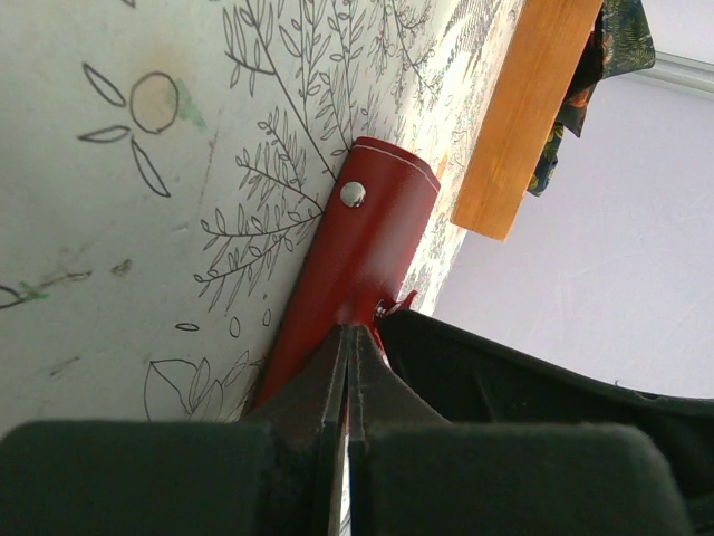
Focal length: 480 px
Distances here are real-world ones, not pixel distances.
| distance from the spot at pixel (558, 82) to the spot at pixel (532, 267) | 13.7 in |
| which farther the spot at pixel (216, 283) or the spot at pixel (558, 82) | the spot at pixel (558, 82) |
| sensor-to-spot at pixel (532, 267) distance | 25.4 in |
| the spot at pixel (317, 295) depth | 5.1 in |
| the spot at pixel (426, 256) depth from viewpoint | 13.9 in |
| camera depth of the spot at pixel (241, 69) | 3.0 in |
| distance from camera to the spot at pixel (370, 300) | 5.9 in |
| Euclidean distance the spot at pixel (241, 69) to the spot at pixel (370, 300) | 3.4 in |
